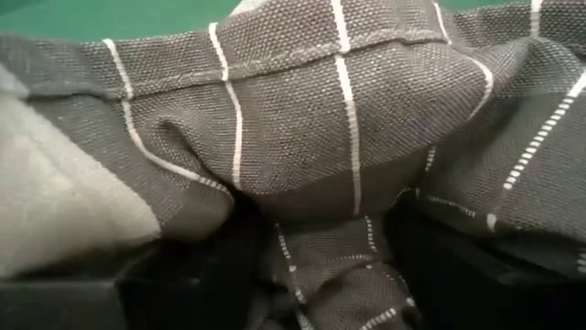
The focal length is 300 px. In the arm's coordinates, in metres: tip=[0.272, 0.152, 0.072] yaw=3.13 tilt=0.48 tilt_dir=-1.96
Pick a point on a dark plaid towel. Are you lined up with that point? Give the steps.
Dark plaid towel: pixel (348, 137)
Spot straight below the gripper: (323, 219)
Gap right in the image: about -0.006 m (as if seen from straight overhead; perspective puts the point's pixel right of the landing spot)
Gap up in the image: about 0.022 m
Image right, in the arm's axes = (cos(yaw), sin(yaw)) = (cos(3.13), sin(3.13)) = (-1.000, 0.012)
Image up, in the arm's axes = (-sin(yaw), cos(yaw)) = (-0.012, -1.000)
Move = gap right * image right + gap up * image up = -0.006 * (-1.000, 0.012) + 0.022 * (-0.012, -1.000) = (0.006, -0.022) m
New position = tip + move = (0.272, 0.152) + (0.006, -0.022) = (0.278, 0.130) m
Length of the move = sqrt(0.006^2 + (-0.022)^2) = 0.023 m
Lined up (within 0.02 m)? 0.023 >= 0.02, so no
